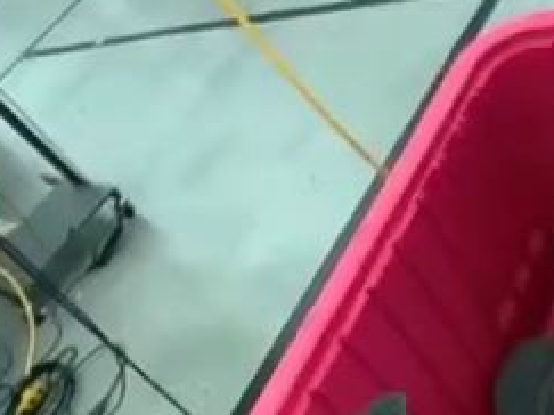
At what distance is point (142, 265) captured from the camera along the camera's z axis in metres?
2.566

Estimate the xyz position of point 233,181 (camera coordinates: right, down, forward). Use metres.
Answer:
(-0.136, -0.084, 2.618)

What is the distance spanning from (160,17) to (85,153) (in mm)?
1016

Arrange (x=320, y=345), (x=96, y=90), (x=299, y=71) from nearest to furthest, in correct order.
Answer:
(x=320, y=345)
(x=299, y=71)
(x=96, y=90)

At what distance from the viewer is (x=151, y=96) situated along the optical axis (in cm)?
344.6

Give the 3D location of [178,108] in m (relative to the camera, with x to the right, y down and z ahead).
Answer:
(-0.387, -0.401, 3.238)

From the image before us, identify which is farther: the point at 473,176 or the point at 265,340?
the point at 265,340

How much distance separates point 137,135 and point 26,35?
2.114 meters

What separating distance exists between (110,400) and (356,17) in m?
1.693

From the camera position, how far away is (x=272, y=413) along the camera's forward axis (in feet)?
1.162

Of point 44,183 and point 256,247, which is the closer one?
point 256,247

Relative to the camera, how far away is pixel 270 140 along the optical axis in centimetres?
267.5

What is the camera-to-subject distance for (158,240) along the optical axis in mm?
2624

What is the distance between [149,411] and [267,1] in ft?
6.846

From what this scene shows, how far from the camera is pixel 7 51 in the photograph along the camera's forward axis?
496.8 cm

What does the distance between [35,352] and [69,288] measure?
26.0 cm

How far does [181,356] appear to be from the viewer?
7.008 feet

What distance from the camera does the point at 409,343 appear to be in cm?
41.5

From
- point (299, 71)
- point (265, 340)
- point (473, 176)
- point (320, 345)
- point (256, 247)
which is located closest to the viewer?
point (320, 345)

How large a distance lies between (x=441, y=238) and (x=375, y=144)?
1.899 m

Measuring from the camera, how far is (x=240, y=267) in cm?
225.9

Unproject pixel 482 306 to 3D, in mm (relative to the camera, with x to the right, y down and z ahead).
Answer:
(134, 65, 468)
